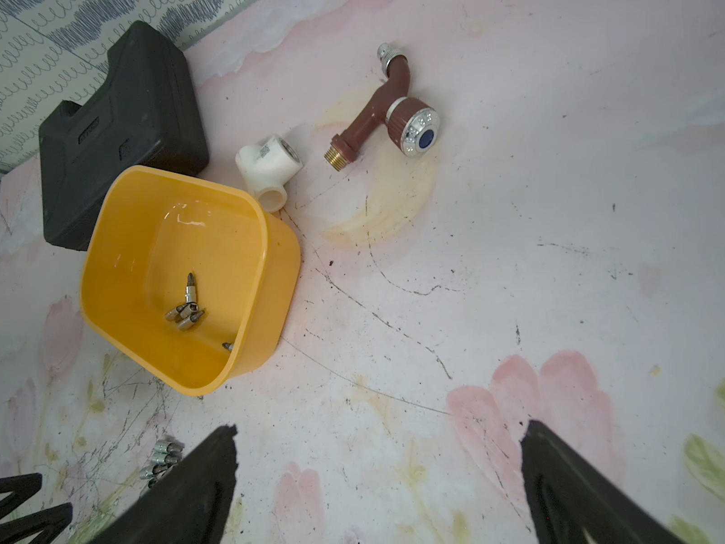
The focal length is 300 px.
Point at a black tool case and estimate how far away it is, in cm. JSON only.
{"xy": [136, 123], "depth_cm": 33.3}
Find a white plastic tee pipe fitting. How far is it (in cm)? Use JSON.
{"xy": [269, 163], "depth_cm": 29.0}
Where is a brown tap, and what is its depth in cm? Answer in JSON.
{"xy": [411, 119], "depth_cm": 23.5}
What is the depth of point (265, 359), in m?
0.28
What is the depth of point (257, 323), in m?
0.25
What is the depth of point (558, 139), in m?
0.23
